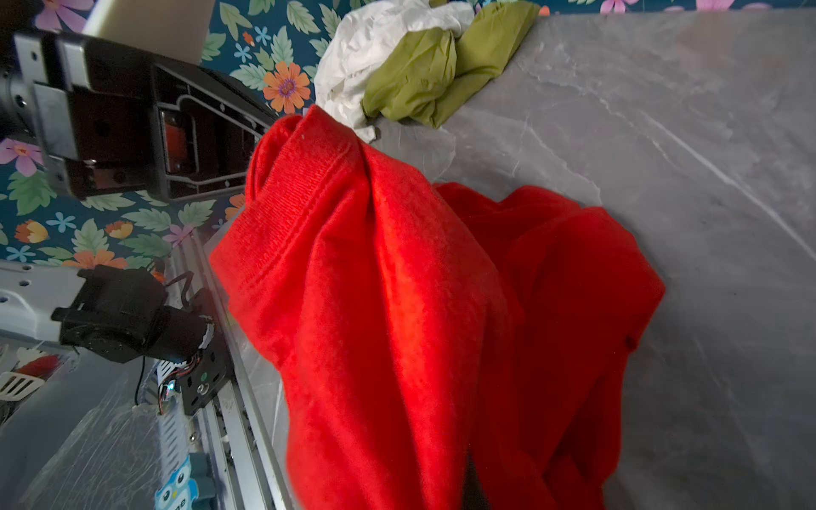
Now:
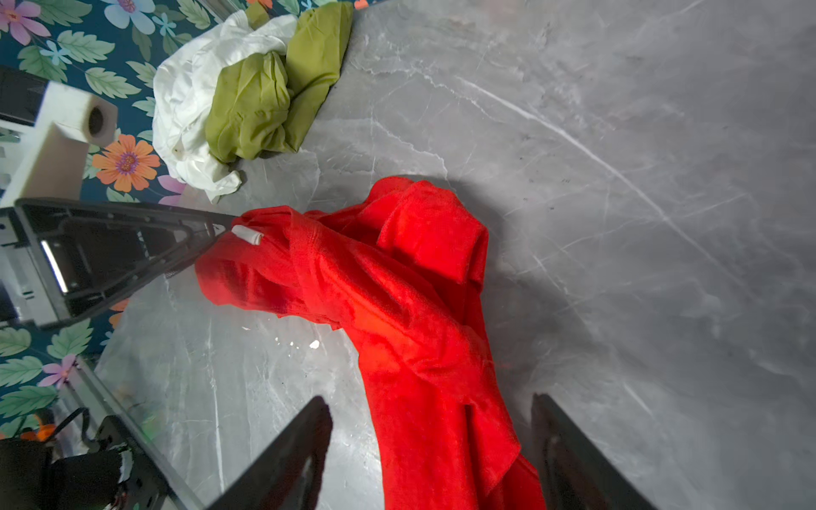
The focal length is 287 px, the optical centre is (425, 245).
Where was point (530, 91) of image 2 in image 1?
[737, 154]
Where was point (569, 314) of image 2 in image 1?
[727, 422]
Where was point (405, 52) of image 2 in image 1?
[583, 70]
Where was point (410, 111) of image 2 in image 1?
[573, 128]
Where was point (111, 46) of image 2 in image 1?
out of view
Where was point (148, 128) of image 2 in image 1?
[313, 64]
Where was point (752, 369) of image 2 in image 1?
out of view
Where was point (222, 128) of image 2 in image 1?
[385, 85]
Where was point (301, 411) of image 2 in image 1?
on the gripper
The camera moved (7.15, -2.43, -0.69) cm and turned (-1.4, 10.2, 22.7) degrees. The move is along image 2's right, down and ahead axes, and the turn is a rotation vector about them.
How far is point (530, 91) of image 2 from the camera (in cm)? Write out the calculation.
Same point in image 1: (737, 154)
Lens distortion: small, but non-square pixels can throw off triangulation
Estimated depth: about 30.7 cm
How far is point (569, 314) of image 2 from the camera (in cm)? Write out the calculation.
Same point in image 1: (727, 422)
Lens distortion: small, but non-square pixels can throw off triangulation
Estimated depth: about 22.6 cm
